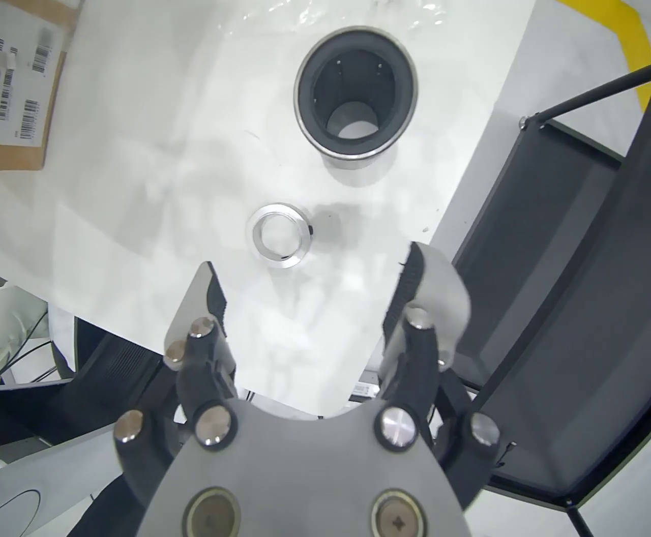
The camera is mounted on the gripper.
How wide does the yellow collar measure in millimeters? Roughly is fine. not in the image
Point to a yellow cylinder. not in this picture
